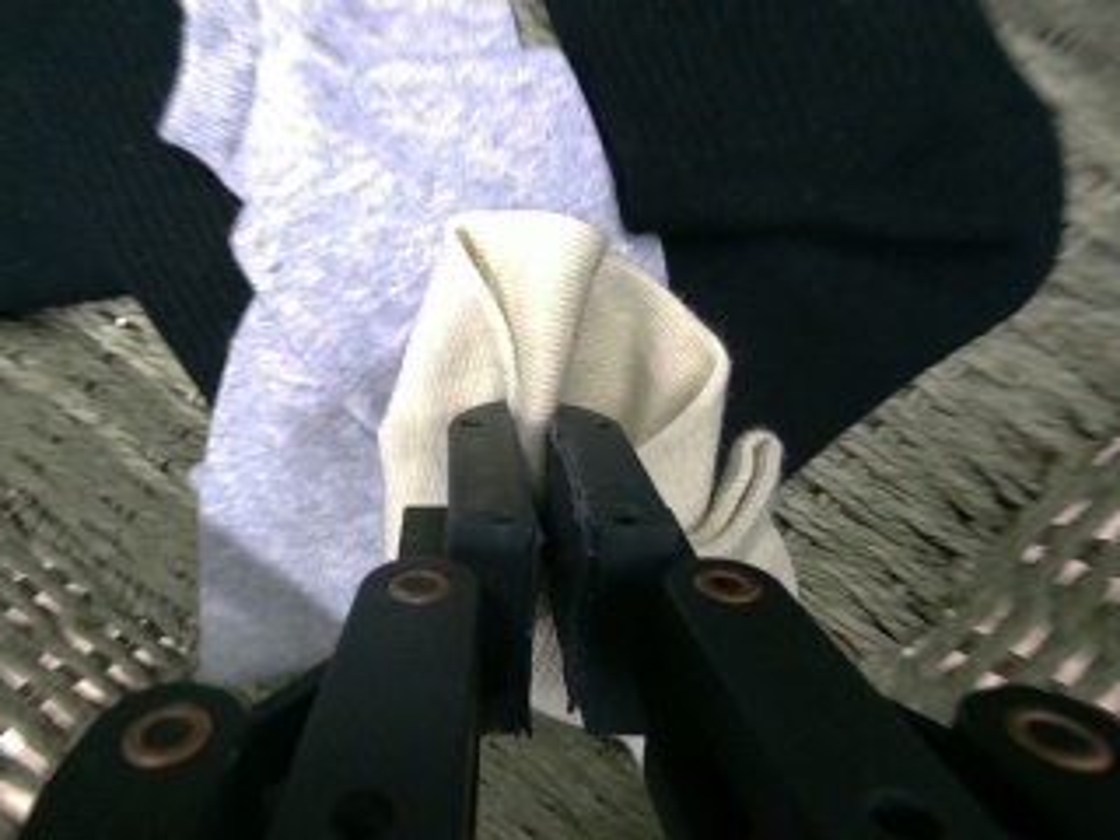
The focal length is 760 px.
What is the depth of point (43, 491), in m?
0.190
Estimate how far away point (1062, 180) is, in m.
0.147
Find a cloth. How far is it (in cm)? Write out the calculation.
Location: (831, 141)
Edge pixels: (663, 238), (1009, 68)
Size in the image = sqrt((1009 - 663)^2 + (238 - 68)^2) = 386 px
Real size: about 7.2 cm
Distance = focal length * real size / size in the image = 760 * 7.2 / 386 = 14.2 cm
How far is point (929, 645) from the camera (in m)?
0.161
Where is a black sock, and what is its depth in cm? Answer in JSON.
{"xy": [43, 208], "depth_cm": 16.7}
